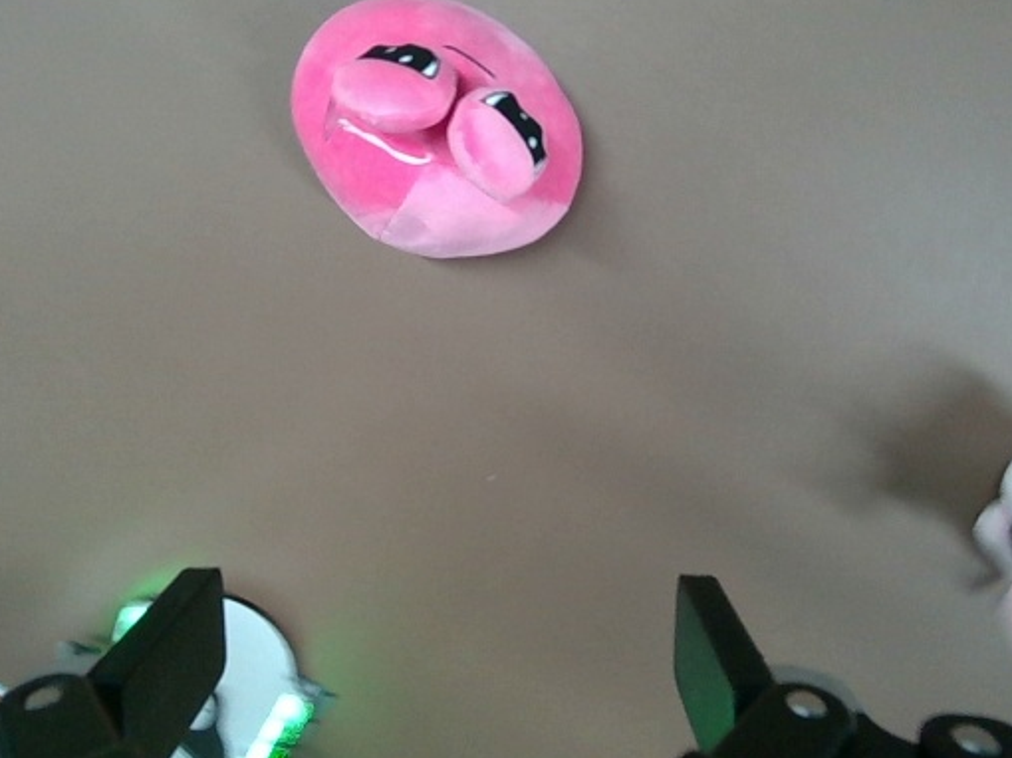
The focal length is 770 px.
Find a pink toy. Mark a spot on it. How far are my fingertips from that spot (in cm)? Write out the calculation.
Where the fingertips would meet: pixel (451, 622), depth ~ 16.4 cm
Pink toy: pixel (439, 133), depth ~ 40.6 cm
Ahead = object depth - fingertip depth = 40.6 - 16.4 = 24.2 cm
Right of the fingertips ~ -2.2 cm
Down from the fingertips ~ -16.7 cm
Distance = sqrt(ahead**2 + right**2 + down**2) = sqrt(24.2**2 + (-2.2)**2 + (-16.7)**2) = 29.5 cm
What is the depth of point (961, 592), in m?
0.61
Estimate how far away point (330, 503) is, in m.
0.65
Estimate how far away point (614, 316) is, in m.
0.58
